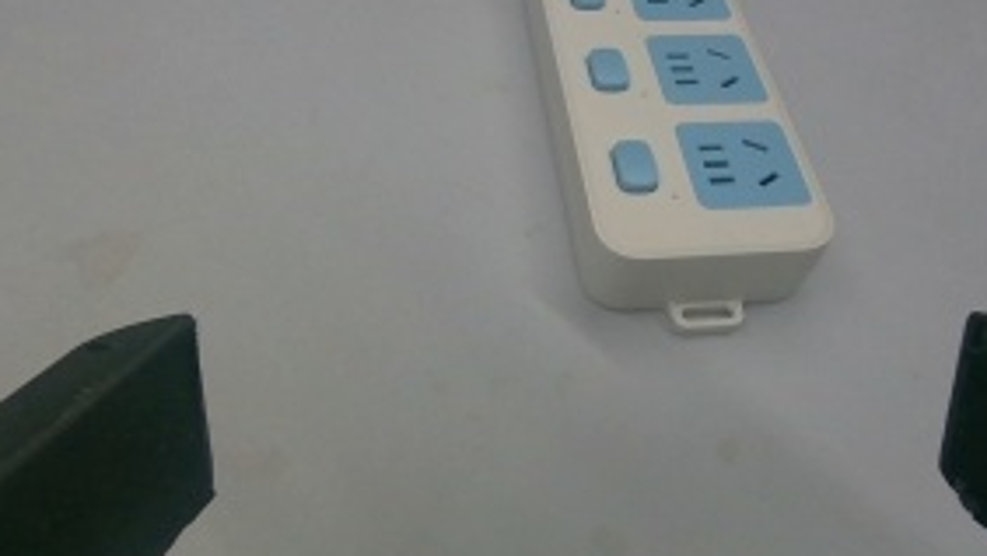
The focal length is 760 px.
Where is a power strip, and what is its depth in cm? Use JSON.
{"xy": [701, 215], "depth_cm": 21.4}
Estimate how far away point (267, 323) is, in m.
0.22
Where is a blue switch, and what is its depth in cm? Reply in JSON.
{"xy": [607, 61], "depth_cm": 24.6}
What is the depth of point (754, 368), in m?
0.22
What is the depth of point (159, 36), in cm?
28.5
